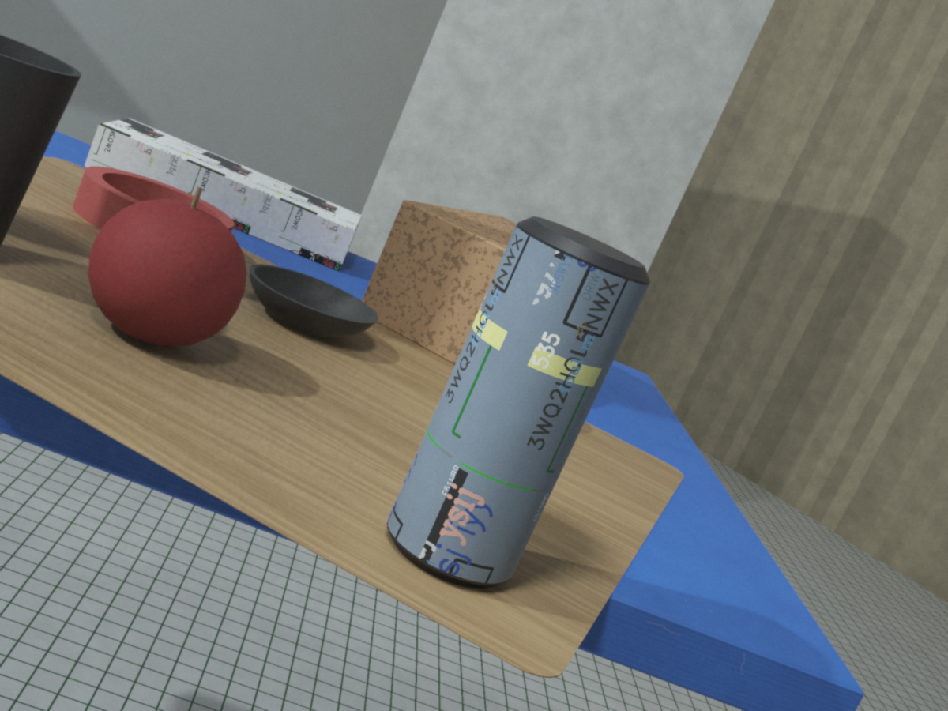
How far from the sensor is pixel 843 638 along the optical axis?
2926 mm

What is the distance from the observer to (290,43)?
368.8 cm

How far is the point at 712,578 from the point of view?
557mm

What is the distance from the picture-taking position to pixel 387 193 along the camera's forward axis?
2509mm

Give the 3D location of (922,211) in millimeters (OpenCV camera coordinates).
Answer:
(1500, -482, 3842)

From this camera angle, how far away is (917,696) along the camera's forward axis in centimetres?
275.4

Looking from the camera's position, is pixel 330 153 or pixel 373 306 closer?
pixel 373 306

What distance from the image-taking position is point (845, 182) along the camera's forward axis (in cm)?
401.8

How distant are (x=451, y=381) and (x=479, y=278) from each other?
12.29 inches

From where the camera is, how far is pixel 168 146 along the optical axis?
0.864 m

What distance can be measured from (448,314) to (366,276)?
169mm

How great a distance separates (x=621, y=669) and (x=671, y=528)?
169.8 centimetres

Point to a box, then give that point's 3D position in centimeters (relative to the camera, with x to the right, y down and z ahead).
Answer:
(231, 190), at (-17.9, -12.2, 84.8)

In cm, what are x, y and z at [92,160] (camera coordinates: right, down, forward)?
(-27.9, -14.2, 84.0)

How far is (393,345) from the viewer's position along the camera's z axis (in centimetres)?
72.4

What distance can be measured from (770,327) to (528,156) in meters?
1.932

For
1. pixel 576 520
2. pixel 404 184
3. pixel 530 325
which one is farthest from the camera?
pixel 404 184

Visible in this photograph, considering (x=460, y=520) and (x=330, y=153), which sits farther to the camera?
(x=330, y=153)
